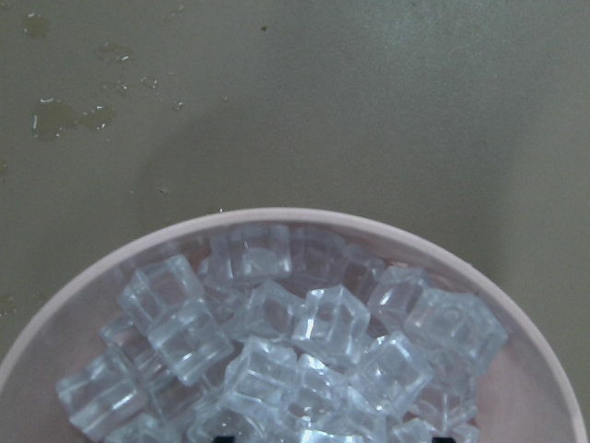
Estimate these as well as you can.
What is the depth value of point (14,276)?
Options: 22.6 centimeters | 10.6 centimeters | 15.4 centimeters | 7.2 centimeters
22.6 centimeters
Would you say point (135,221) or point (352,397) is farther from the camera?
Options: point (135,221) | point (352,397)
point (135,221)
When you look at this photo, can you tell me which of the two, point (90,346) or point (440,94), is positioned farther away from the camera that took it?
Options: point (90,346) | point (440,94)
point (440,94)
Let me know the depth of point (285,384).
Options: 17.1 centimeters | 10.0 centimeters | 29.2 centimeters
17.1 centimeters
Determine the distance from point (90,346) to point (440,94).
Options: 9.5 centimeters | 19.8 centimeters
19.8 centimeters
